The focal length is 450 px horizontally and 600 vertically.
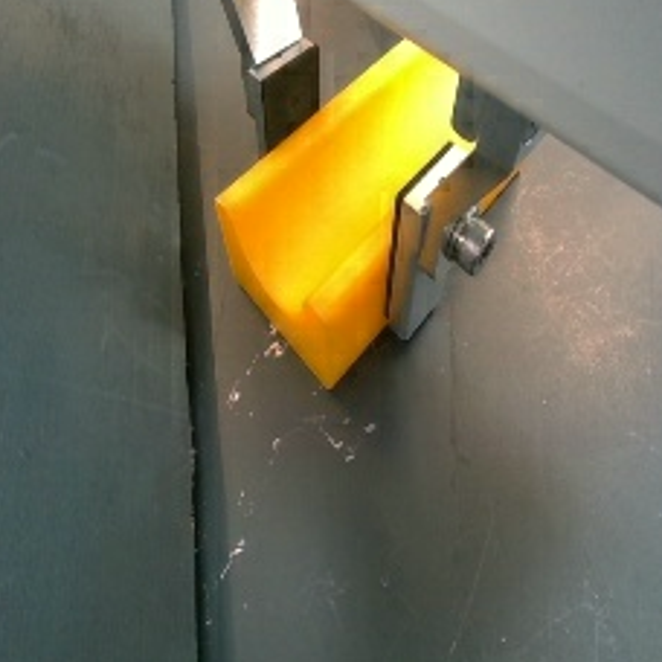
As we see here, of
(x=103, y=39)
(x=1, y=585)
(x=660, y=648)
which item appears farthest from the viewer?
(x=103, y=39)

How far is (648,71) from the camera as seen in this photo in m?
0.05

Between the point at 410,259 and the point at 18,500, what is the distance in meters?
0.09

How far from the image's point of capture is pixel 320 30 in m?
0.22

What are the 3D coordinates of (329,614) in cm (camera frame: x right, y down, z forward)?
(0.0, 5.1, 10.8)

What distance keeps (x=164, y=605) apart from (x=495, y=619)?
7.5cm

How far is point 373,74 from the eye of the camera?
0.15m

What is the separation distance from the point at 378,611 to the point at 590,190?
0.13 m

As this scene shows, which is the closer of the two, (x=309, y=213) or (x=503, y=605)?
(x=503, y=605)

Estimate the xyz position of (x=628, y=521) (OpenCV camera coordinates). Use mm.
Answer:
(75, 36, 113)

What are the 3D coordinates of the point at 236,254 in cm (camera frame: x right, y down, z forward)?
(-2.8, -1.7, 13.4)

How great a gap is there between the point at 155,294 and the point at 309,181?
51 millimetres

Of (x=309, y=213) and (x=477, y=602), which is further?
(x=309, y=213)

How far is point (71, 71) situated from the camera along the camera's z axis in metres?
0.15

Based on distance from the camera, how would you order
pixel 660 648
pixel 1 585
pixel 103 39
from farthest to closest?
pixel 103 39 > pixel 660 648 > pixel 1 585

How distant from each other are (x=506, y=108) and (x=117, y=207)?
0.11 meters

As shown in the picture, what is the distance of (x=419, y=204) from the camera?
0.10 meters

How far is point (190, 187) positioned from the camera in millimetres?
176

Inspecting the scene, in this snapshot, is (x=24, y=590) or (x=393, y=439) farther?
(x=393, y=439)

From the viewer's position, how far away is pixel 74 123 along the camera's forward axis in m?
0.14

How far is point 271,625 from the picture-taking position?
0.11m

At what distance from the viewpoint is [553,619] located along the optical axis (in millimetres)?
105
